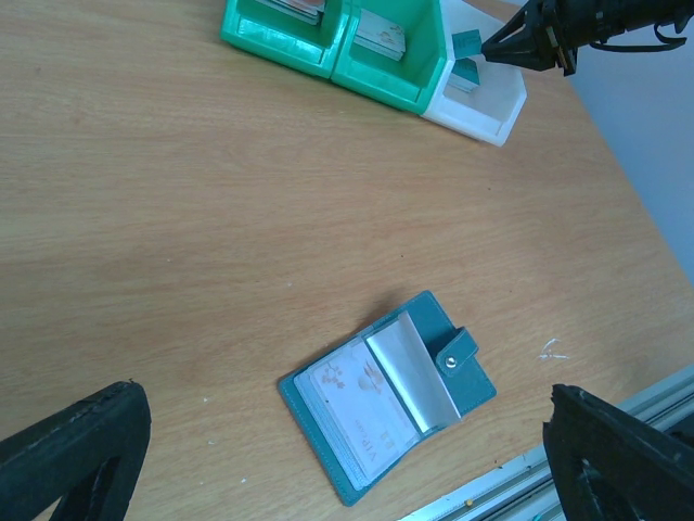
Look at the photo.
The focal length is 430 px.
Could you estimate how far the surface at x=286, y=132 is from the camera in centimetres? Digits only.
43.8
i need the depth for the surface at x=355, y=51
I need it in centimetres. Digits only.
53.7
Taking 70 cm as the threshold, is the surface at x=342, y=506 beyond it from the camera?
No.
